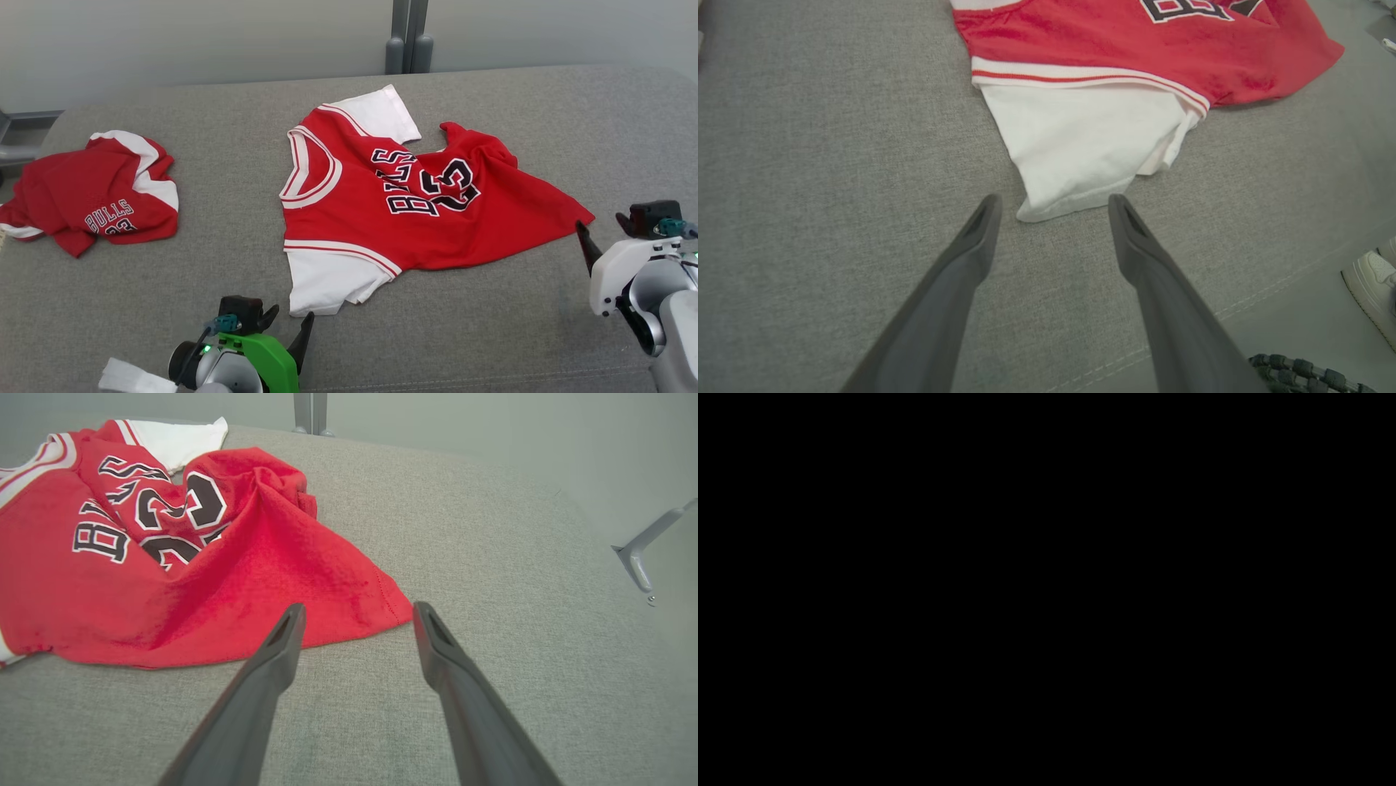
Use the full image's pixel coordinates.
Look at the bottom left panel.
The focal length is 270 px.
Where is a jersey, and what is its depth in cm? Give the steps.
Position in the image: (191, 584)
Endpoints: (205, 452), (205, 664)
Size in pixels = 664 - 452 = 212 px
Actual size ≈ 16.0 cm
Depth = focal length × actual size / size in pixels = 270 × 16.0 / 212 = 20.4 cm
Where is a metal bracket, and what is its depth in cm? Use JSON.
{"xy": [638, 557], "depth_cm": 77.2}
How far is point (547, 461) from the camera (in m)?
0.651
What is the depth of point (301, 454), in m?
0.340
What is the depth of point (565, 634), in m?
0.235
